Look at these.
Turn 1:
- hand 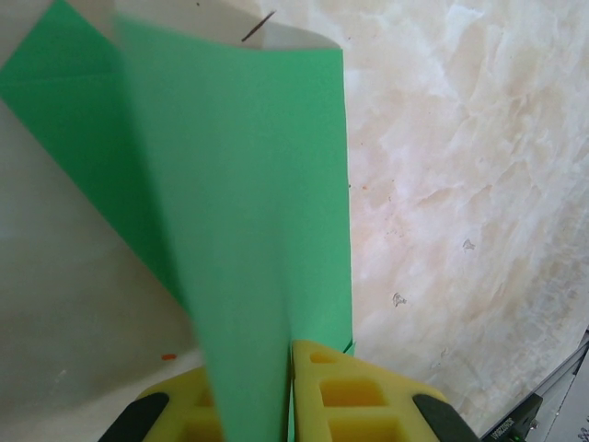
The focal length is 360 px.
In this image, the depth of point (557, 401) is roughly 51.9 cm.
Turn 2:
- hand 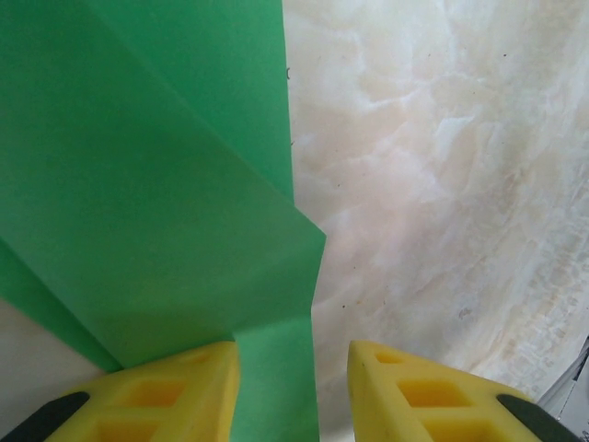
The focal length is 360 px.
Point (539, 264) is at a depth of 23.7 cm.
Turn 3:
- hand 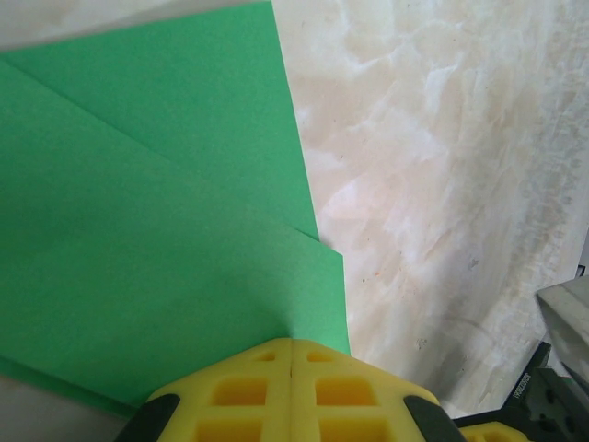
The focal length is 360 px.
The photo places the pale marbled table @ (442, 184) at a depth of 13.6 cm.
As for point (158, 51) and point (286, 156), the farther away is point (286, 156).
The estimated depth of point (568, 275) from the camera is 47.8 cm.
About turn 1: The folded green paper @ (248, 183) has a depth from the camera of 8.2 cm.
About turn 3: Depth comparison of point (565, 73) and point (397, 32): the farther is point (565, 73).
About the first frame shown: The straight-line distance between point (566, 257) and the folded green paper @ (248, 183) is 33.3 cm.
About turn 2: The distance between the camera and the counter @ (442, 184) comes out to 12.7 cm.
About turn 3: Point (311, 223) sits 8.6 cm from the camera.
